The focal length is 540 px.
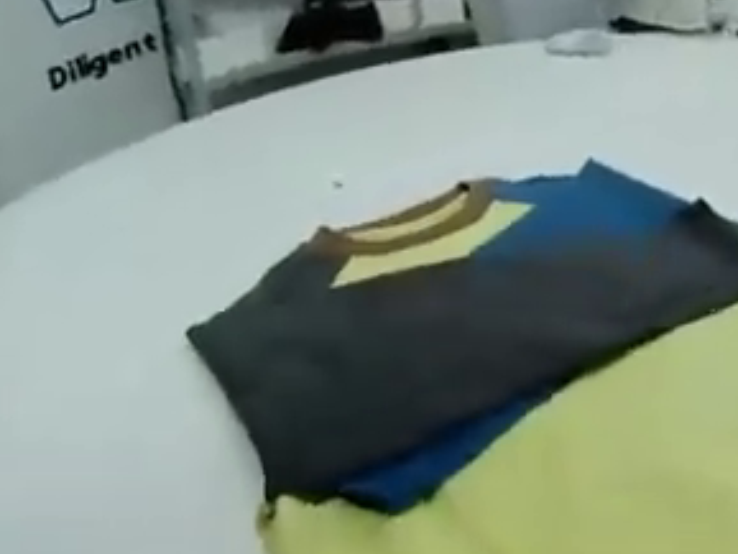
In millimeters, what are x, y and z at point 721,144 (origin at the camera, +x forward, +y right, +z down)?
(468, 355, -153)

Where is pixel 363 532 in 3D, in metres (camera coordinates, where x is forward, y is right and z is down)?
(0.177, -0.004, 0.089)

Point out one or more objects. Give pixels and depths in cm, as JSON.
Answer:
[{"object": "garment", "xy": [466, 307], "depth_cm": 27.6}, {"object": "yellow template sheet", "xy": [700, 506], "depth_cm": 15.4}]

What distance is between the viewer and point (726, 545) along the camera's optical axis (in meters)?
0.137

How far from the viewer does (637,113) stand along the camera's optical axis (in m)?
0.578

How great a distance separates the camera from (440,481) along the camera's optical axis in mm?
188

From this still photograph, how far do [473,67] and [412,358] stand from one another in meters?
0.813

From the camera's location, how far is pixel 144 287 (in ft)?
1.267

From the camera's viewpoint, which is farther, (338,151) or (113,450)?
(338,151)

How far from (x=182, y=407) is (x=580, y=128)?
1.571ft

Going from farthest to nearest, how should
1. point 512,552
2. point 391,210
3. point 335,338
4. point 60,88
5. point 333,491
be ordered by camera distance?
point 60,88 > point 391,210 > point 335,338 > point 333,491 > point 512,552

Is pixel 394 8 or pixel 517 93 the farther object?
pixel 394 8

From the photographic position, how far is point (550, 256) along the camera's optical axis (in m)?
0.309

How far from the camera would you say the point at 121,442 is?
24.6 centimetres

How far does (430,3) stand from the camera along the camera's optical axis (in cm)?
227.3

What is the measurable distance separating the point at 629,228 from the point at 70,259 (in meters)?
0.493

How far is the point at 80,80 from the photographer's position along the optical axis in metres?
2.105

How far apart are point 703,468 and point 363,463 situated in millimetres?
131
